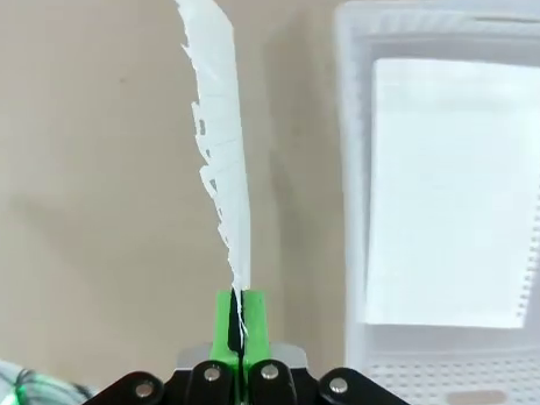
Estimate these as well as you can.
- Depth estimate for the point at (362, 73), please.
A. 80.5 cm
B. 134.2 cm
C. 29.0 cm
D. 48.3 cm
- C
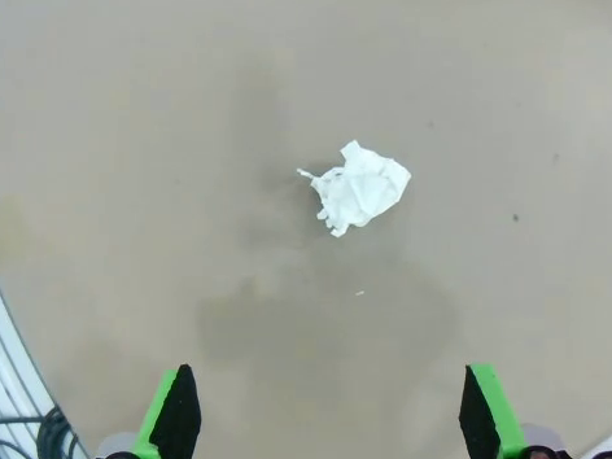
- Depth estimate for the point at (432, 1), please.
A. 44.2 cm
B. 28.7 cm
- B
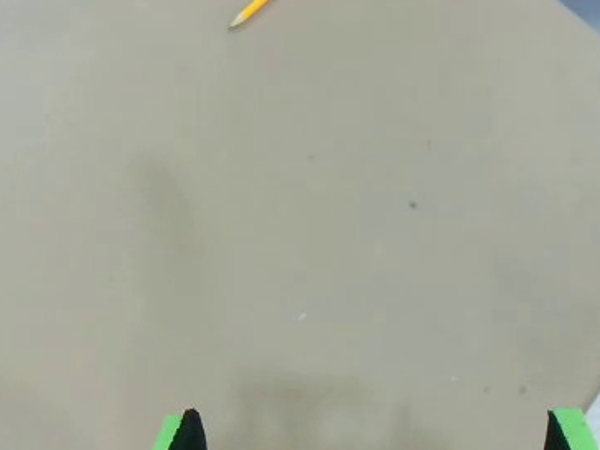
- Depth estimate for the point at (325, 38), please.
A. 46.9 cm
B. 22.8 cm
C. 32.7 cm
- A
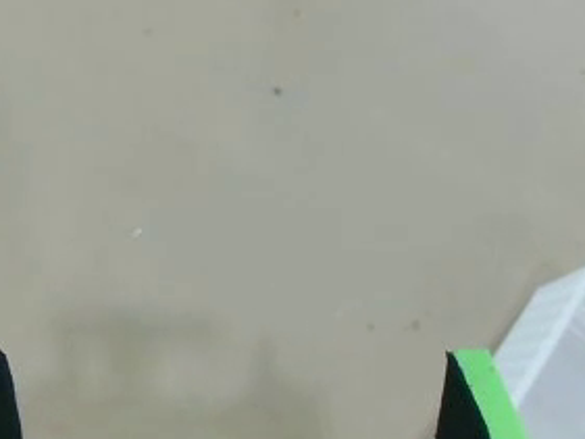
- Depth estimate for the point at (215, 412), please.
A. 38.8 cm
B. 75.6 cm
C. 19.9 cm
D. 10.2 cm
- A
